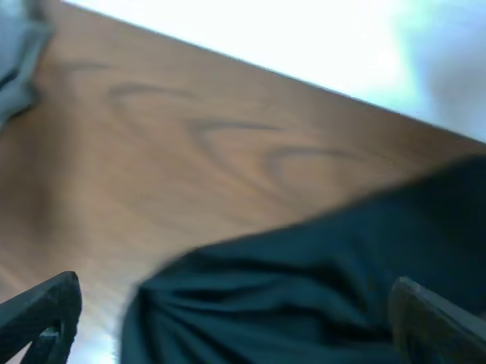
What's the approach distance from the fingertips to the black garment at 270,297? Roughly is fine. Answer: 18 centimeters ahead.
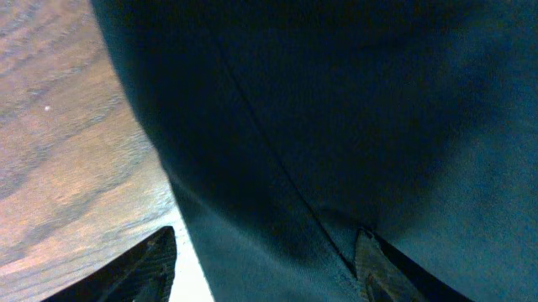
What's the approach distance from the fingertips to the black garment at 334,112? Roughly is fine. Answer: 2 centimeters ahead.
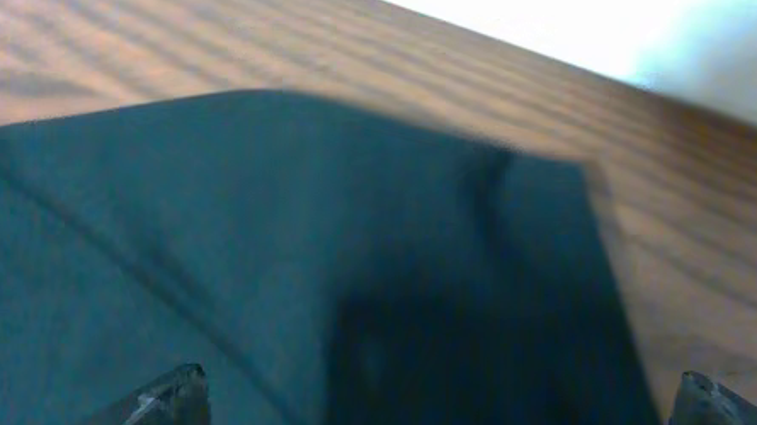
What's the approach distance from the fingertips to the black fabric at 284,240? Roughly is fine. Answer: 6 centimeters ahead.
